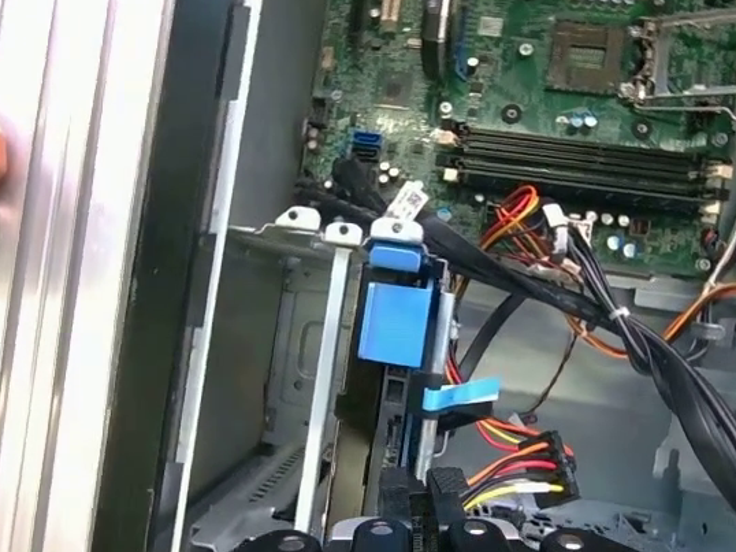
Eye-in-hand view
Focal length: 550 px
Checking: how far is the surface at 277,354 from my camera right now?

34 centimeters

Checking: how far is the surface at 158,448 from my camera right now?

17 centimeters

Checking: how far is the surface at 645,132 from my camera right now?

31 centimeters

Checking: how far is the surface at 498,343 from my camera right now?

33 centimeters

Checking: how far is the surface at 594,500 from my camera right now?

32 centimeters

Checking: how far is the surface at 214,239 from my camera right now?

18 centimeters

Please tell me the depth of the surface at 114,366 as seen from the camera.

37 centimeters

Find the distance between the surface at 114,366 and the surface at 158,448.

22 centimeters

